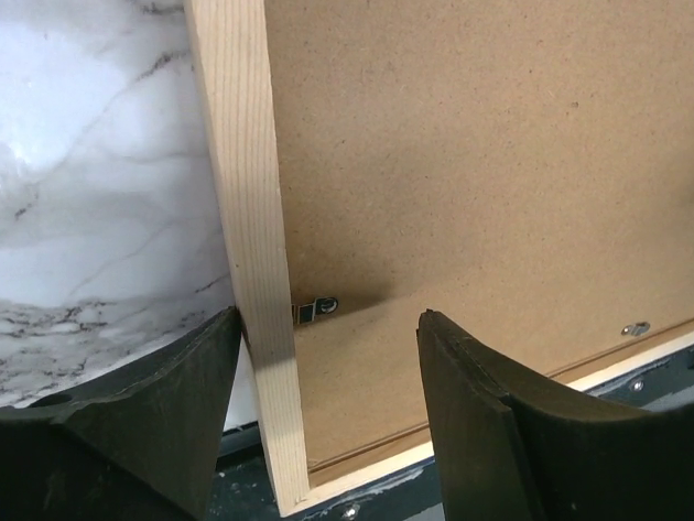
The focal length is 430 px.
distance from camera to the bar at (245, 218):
123 mm
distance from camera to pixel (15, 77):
98 mm
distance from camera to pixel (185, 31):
105 mm
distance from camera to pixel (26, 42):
95 mm
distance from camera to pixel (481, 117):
147 mm
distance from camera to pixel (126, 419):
70 mm
